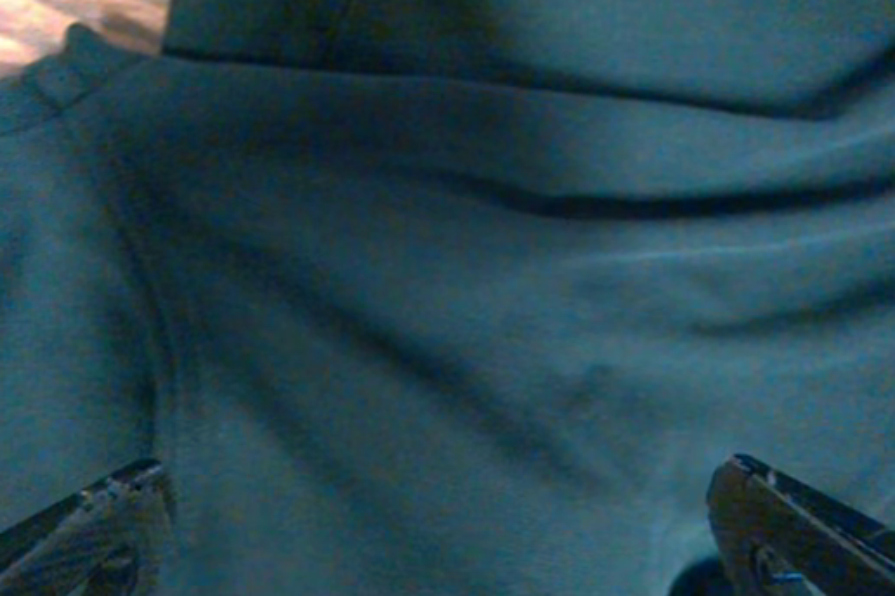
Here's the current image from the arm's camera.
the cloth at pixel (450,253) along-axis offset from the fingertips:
11 centimeters
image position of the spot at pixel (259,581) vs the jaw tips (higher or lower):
lower
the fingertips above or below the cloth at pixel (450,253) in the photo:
below
